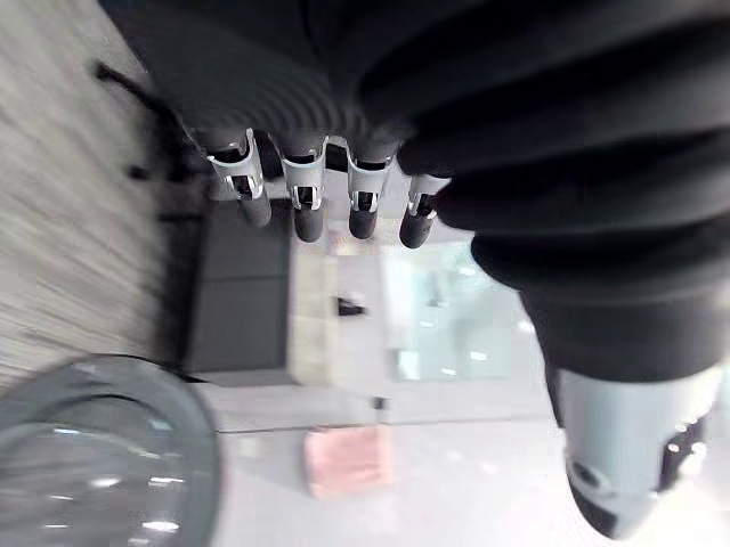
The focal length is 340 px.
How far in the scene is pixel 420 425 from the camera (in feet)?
4.96

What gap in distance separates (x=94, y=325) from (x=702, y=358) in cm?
135.7

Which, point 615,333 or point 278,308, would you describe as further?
point 278,308

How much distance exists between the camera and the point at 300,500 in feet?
4.55

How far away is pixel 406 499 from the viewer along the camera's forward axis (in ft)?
4.62

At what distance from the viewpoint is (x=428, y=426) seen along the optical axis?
1.51 m

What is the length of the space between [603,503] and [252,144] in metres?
0.17

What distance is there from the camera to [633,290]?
0.06 metres

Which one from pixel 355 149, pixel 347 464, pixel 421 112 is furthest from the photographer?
pixel 347 464

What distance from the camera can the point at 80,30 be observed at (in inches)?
40.08

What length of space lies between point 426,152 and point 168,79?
2.10 inches

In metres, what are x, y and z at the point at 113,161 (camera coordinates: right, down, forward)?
(-0.879, -0.413, 1.162)

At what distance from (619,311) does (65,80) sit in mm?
1412

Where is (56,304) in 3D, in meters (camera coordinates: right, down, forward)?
(-0.855, 0.055, 0.926)

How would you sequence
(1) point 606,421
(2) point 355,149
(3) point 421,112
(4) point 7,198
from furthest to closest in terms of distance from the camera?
(4) point 7,198 > (2) point 355,149 > (1) point 606,421 > (3) point 421,112

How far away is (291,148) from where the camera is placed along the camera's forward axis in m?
0.11

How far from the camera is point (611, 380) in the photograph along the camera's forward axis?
0.09m

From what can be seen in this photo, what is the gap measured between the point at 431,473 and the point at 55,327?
1.39 metres

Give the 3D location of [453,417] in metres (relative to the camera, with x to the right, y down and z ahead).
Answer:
(0.349, 0.596, 1.545)

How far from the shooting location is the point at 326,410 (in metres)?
1.51

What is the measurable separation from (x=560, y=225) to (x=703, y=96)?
0.96 inches

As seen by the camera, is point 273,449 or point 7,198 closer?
point 7,198
